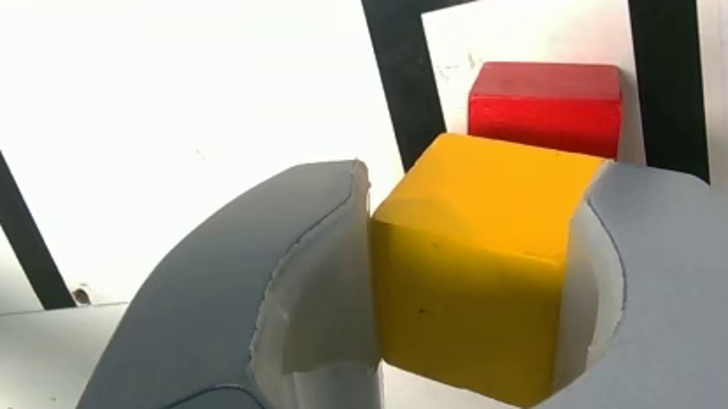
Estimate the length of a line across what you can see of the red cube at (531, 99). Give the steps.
Actual size ≈ 4.0 cm
Opposite edges: (469, 91), (623, 113)
Apparent size = √((623 - 469)² + (113 - 91)²) = 156 px
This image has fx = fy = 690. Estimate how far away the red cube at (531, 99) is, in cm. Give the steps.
Distance = focal length × actual size / apparent size = 690 × 4.0 / 156 = 17.7 cm
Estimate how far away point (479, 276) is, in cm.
11.5
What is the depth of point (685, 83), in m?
0.206
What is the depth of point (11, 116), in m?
0.279
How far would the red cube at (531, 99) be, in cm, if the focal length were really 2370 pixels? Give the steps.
Distance = focal length × actual size / apparent size = 2370 × 4.0 / 156 = 60.8 cm
